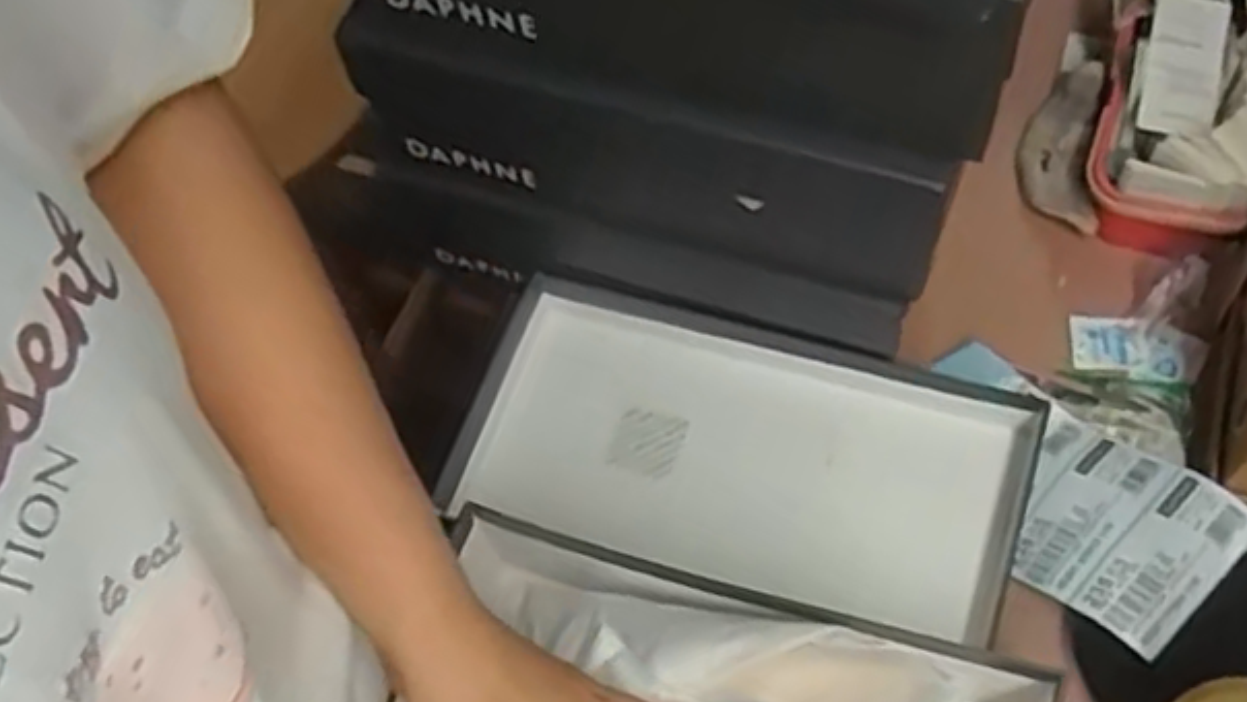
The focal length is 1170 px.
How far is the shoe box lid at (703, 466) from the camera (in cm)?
64.8
